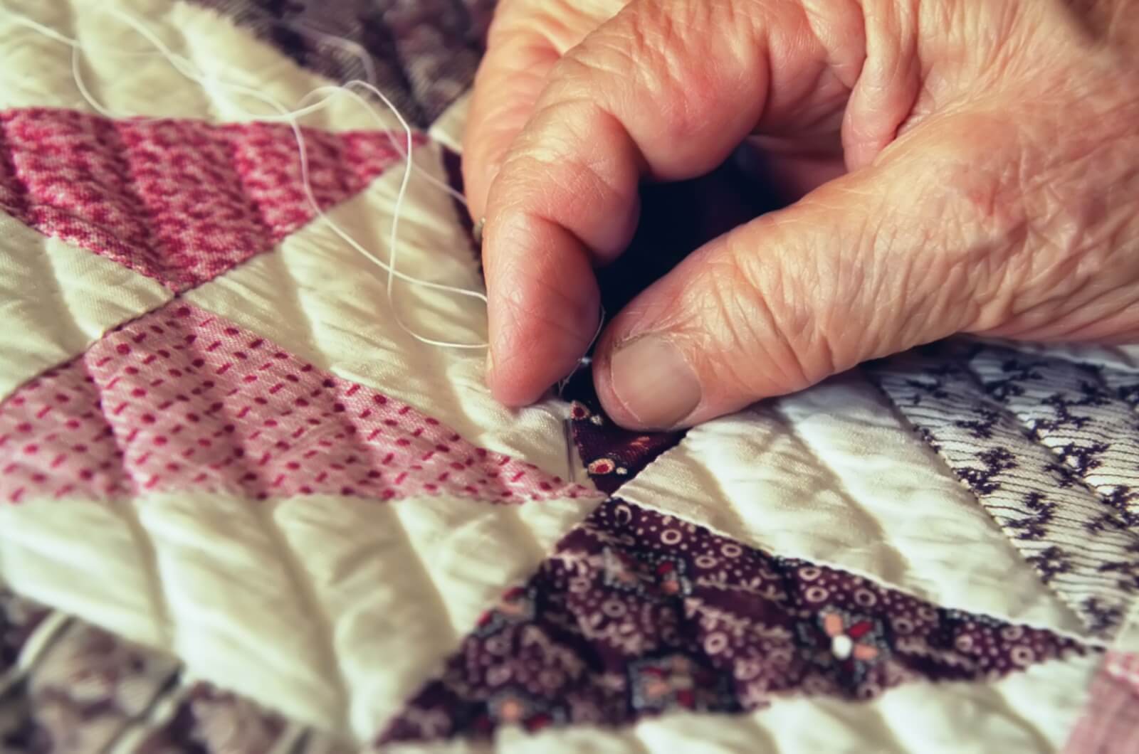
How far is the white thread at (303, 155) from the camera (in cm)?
35.8
